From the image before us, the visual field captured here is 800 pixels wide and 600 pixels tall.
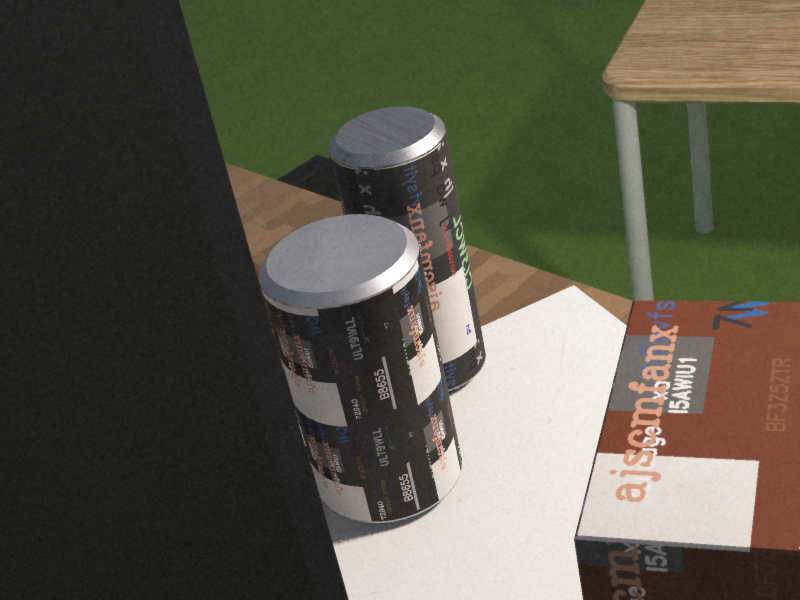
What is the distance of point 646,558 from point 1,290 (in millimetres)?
174

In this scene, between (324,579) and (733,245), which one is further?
(733,245)

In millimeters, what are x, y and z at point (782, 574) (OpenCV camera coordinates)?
(93, 67, 329)

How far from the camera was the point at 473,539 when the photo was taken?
568mm

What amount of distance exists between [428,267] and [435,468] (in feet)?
0.306

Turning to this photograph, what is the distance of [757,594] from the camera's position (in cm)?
33.5

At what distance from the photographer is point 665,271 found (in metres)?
2.117

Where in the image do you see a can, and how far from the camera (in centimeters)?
(363, 366), 53.4 centimeters

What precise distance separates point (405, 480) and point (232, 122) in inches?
93.53

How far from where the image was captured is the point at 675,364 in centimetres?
39.2

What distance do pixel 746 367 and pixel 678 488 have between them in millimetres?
54

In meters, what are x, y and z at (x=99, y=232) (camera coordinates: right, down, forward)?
(-0.059, -0.013, 0.265)

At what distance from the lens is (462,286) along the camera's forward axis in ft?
2.062

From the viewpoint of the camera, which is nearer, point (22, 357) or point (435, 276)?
point (22, 357)

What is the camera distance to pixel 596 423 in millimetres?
616

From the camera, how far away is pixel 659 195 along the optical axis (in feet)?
7.580

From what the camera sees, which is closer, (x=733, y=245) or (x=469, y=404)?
(x=469, y=404)

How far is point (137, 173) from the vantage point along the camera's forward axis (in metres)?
0.266
